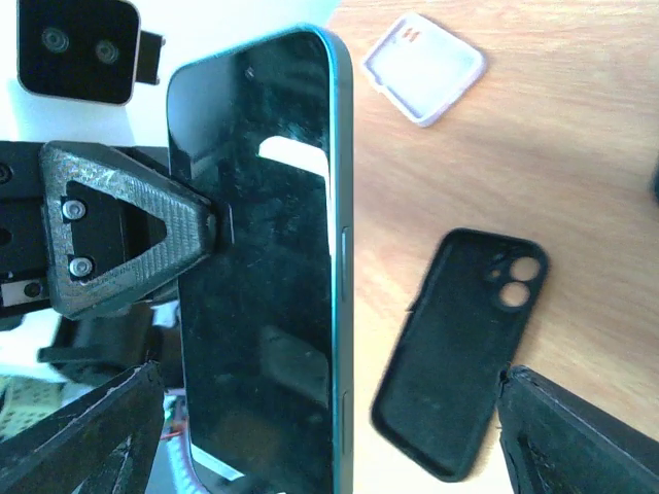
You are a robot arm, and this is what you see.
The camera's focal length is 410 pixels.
From the viewpoint of this photo, the black case at pixel column 454, row 360 is 26 cm away.
Along the camera's viewing axis, point column 224, row 474 is 13 cm out.
Measured point to point, point column 224, row 474 and the black case at pixel column 454, row 360 are 17 cm apart.
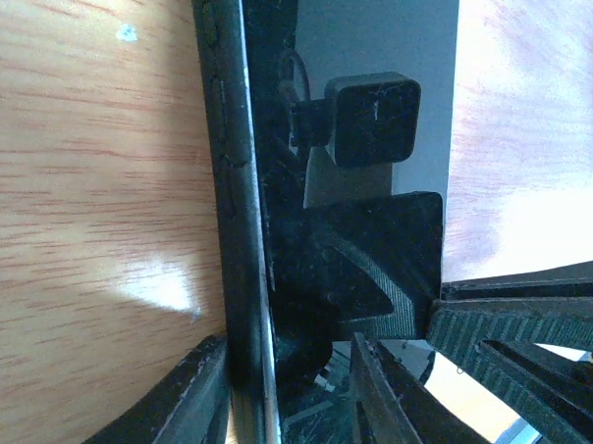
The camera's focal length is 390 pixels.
From the viewpoint of this photo, the black phone case at pixel column 223, row 184 is 8 cm away.
Along the camera's viewing axis, point column 313, row 343 is 10 cm out.
Measured point to point, the black phone case at pixel column 223, row 184 and point column 26, row 172 are 4 cm apart.
